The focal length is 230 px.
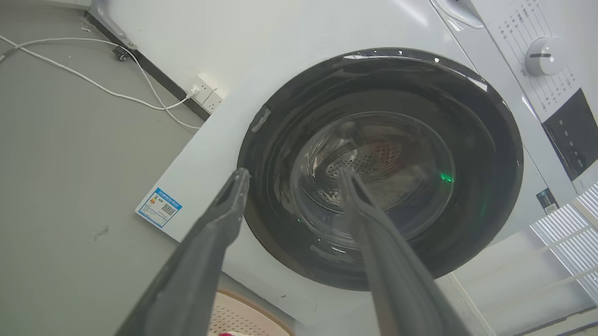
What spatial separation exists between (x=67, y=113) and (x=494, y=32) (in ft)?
3.361

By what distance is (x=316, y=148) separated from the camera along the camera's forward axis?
448 mm

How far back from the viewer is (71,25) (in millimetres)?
858

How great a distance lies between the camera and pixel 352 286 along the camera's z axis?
522 mm

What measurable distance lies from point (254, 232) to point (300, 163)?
18.2cm

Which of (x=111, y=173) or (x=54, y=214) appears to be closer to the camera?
(x=54, y=214)

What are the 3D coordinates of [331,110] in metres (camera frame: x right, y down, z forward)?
(0.053, -0.083, 0.383)

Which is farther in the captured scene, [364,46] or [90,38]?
[90,38]

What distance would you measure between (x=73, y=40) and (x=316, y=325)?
1.335 m

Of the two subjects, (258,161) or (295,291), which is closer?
(258,161)

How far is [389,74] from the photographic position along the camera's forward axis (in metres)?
0.339

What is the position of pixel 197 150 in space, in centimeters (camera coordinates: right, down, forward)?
(-20.4, -2.0, 45.9)

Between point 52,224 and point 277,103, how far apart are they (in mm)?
539

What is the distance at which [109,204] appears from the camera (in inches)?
22.03

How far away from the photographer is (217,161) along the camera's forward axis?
466 millimetres

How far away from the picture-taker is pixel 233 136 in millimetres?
435

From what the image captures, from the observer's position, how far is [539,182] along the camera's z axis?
1.467 ft

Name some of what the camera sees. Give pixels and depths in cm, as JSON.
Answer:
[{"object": "basket", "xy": [243, 317], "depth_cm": 50.1}]
